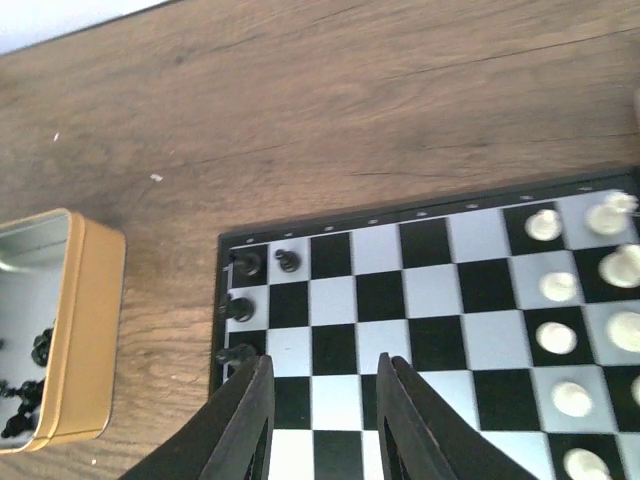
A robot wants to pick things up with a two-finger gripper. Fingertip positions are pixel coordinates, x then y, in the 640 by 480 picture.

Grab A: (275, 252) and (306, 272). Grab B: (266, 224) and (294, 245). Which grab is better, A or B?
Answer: A

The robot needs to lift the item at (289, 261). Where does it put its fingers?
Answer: [[282, 233], [298, 292]]

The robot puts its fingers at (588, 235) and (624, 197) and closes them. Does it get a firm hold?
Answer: Yes

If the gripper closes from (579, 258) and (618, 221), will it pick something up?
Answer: No

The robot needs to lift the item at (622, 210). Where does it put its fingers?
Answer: [[608, 244], [609, 193]]

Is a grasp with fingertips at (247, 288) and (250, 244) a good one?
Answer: Yes

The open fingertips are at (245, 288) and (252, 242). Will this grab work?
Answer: Yes

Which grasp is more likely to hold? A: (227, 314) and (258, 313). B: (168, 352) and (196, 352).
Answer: A

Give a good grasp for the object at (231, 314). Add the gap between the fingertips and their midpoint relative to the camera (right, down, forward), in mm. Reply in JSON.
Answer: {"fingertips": [[235, 286], [250, 335]], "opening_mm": 38, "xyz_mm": [-53, 49, 274]}

